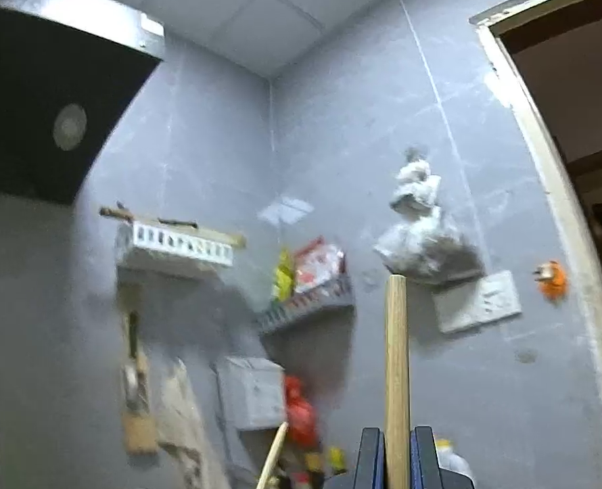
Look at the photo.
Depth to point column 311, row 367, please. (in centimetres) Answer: It's 104.2 cm away.
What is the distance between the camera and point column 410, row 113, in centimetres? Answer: 100.6 cm from the camera.
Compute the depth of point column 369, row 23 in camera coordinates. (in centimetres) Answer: 123.5 cm or so.
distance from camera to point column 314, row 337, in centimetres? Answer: Somewhere near 106.1 cm.
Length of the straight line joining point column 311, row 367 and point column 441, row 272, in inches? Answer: About 17.7 in.
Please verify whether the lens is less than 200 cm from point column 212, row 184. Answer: Yes.
